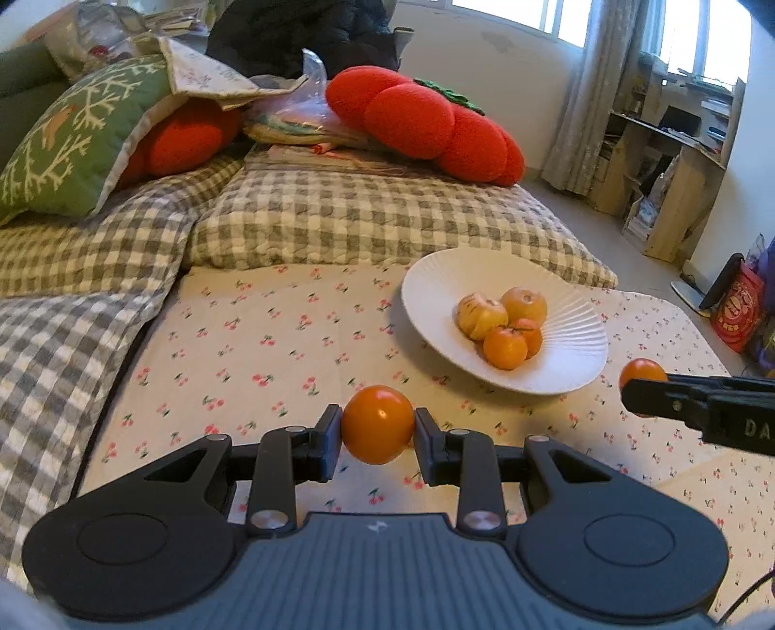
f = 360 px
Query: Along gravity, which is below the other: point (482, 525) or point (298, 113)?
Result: Point (298, 113)
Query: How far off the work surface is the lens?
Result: Approximately 23.7 centimeters
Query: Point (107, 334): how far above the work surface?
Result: Approximately 4.2 centimeters
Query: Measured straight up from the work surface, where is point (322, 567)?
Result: Approximately 17.7 centimeters
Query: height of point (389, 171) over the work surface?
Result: Approximately 6.7 centimeters
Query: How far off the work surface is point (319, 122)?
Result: Approximately 11.5 centimeters
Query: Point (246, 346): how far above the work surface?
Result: Approximately 0.0 centimeters
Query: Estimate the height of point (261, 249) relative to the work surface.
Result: Approximately 2.1 centimeters
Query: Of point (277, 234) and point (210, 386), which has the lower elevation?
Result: Point (210, 386)
